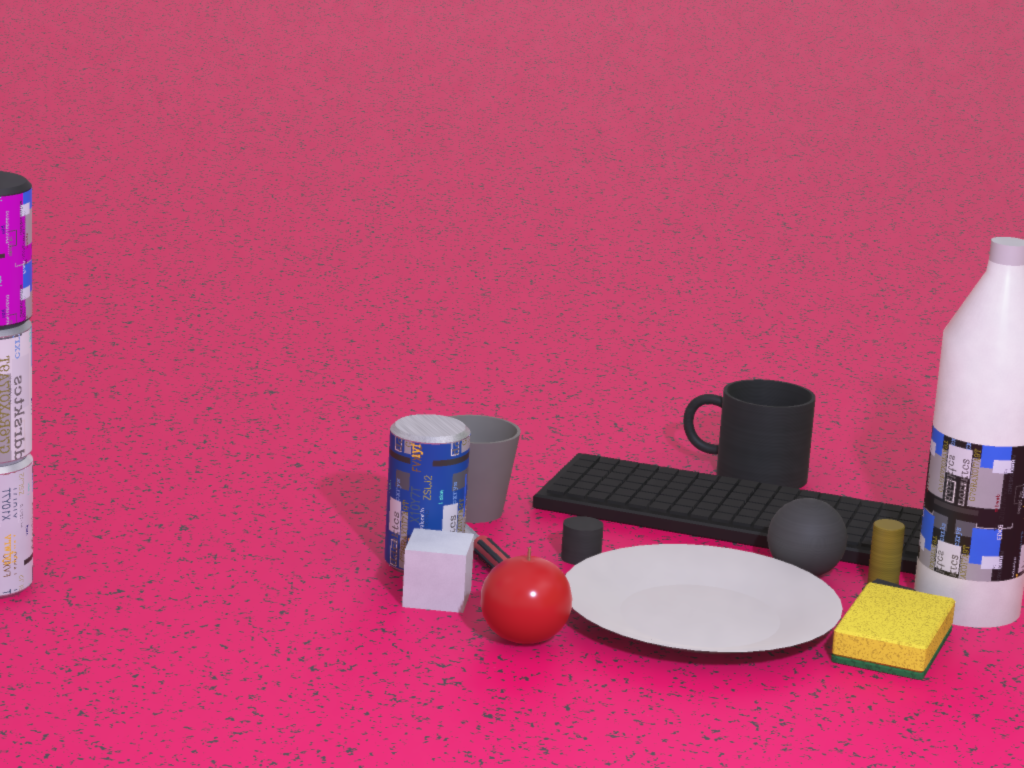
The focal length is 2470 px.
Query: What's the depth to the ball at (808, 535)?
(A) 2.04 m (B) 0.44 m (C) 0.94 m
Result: (A)
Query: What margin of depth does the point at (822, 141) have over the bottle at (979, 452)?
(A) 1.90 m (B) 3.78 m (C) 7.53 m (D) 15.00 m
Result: (A)
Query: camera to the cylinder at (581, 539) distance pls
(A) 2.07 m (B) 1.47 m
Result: (A)
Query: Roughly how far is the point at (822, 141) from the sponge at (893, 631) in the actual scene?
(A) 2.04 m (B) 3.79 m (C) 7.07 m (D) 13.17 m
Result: (A)
